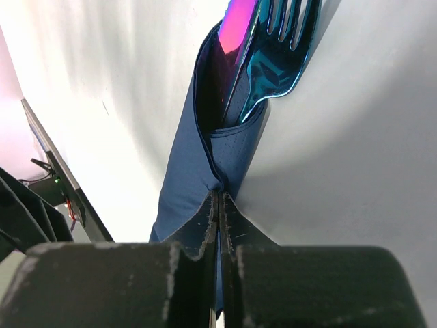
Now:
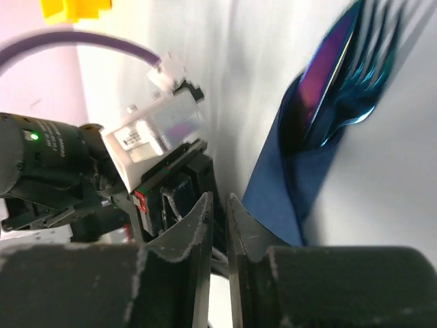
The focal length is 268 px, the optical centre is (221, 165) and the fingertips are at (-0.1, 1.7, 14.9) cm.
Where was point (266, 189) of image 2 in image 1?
[187, 171]
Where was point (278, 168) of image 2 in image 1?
[197, 146]
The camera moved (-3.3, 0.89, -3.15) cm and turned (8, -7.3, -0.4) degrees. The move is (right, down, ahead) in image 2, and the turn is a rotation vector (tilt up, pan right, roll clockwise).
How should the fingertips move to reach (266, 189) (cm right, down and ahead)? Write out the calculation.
In image 1: (187, 171)
Lens distortion: small
With the camera's turn undone = (187, 171) rotated by (-8, 7.3, 0.4) degrees = (221, 209)
Parallax in x = 221 - 266 = -45 px
Pixels from centre = 221 - 221 = 0 px
Depth = (focal length * move right - pixels from centre * move ahead) / parallax = (268 * (-3.3) - 0 * (-3.15)) / (-45) = (-884.4 - 0) / (-45) = -884.4 / (-45) = 19.7 cm
Right of the camera = (x - centre x) * depth / focal length = (266 - 221) * 19.7 / 268 = 3.3 cm
Down from the camera = (y - centre y) * depth / focal length = (189 - 165) * 19.7 / 268 = 1.8 cm
From the fingertips = (right, down, depth) - fingertips = (3.3, 1.8, 19.7) - (-0.1, 1.7, 14.9) = (3.4, 0.1, 4.8) cm
Would closing now pinch that exact spot? no
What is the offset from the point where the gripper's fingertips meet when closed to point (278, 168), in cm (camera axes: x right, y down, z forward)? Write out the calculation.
In image 1: (197, 146)
Lens distortion: small
With the camera's turn undone = (197, 146) rotated by (-8, 7.3, 0.4) degrees = (231, 183)
Parallax in x = 231 - 278 = -47 px
Pixels from centre = 231 - 221 = 10 px
Depth = (focal length * move right - pixels from centre * move ahead) / parallax = (268 * (-3.3) - 10 * (-3.15)) / (-47) = (-884.4 - (-31.5)) / (-47) = -852.9 / (-47) = 18.1 cm
Right of the camera = (x - centre x) * depth / focal length = (278 - 221) * 18.1 / 268 = 3.8 cm
Down from the camera = (y - centre y) * depth / focal length = (168 - 165) * 18.1 / 268 = 0.2 cm
From the fingertips = (right, down, depth) - fingertips = (3.8, 0.2, 18.1) - (-0.1, 1.7, 14.9) = (3.9, -1.5, 3.2) cm
Would closing now pinch that exact spot? no
